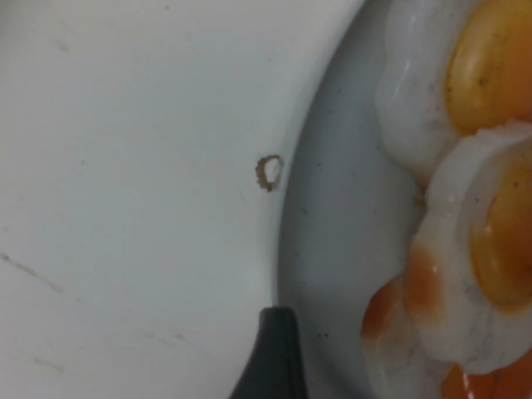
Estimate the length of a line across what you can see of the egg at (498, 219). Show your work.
Actual size ≈ 6.6 cm
Edge pixels: (471, 372), (516, 122)
Apparent size = √((516 - 471)² + (372 - 122)²) = 254 px
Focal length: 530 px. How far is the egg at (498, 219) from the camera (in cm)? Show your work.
Distance = focal length × actual size / apparent size = 530 × 6.6 / 254 = 13.8 cm
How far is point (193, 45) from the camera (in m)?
0.12
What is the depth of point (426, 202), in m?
0.14
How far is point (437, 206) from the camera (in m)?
0.13
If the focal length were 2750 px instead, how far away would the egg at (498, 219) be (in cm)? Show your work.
Distance = focal length × actual size / apparent size = 2750 × 6.6 / 254 = 71.5 cm
